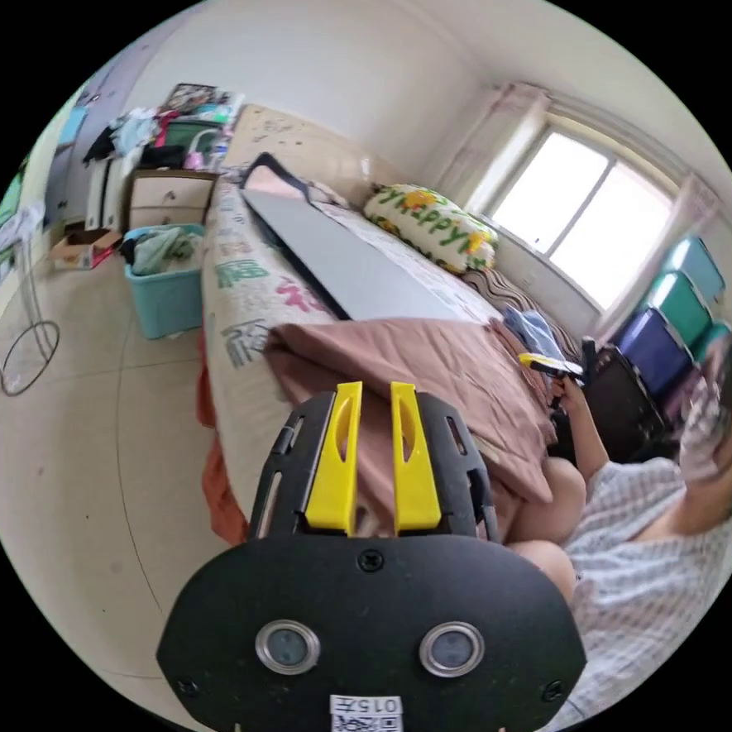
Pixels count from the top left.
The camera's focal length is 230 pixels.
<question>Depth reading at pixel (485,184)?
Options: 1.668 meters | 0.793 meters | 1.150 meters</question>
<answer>1.668 meters</answer>
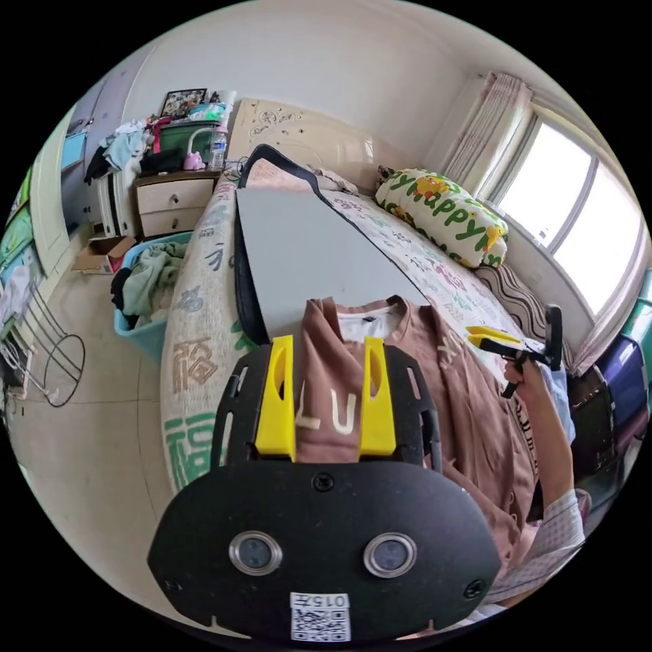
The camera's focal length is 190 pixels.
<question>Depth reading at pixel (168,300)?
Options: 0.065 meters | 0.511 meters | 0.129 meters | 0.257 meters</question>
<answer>0.511 meters</answer>
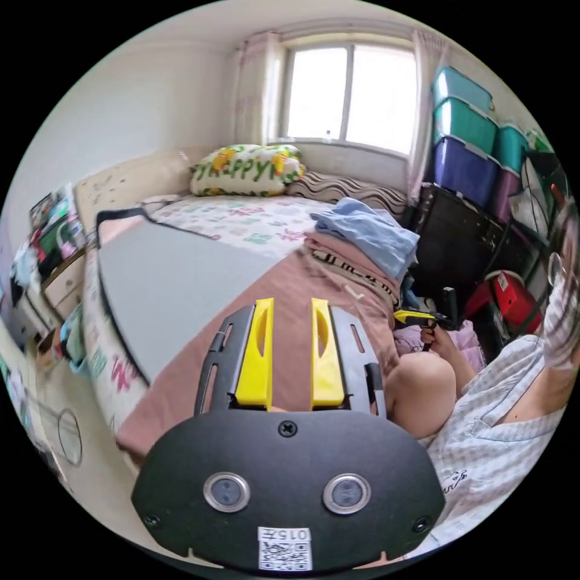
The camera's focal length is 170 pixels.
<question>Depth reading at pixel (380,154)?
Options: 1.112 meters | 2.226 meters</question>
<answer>1.112 meters</answer>
